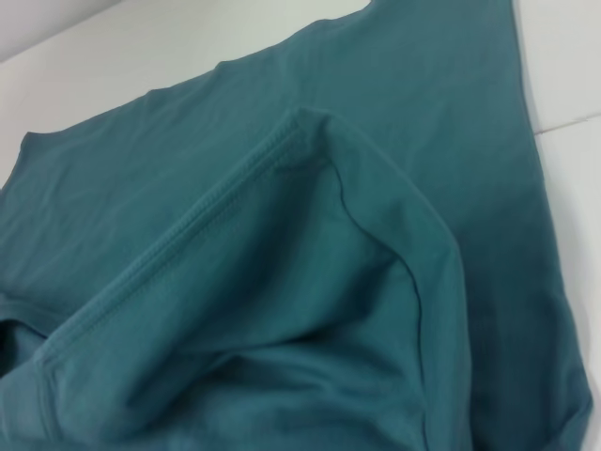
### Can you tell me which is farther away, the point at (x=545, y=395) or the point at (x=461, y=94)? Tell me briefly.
The point at (x=461, y=94), I'd say.

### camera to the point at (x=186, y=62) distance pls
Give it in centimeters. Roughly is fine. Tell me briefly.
Roughly 63 centimetres from the viewpoint.

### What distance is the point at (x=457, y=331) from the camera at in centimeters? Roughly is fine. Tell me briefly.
Roughly 25 centimetres.

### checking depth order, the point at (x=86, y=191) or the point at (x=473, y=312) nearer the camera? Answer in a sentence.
The point at (x=473, y=312) is the nearer one.

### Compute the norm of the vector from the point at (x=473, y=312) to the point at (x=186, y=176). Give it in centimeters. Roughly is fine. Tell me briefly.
Roughly 27 centimetres.

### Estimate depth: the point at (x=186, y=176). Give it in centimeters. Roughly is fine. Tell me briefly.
Around 46 centimetres.

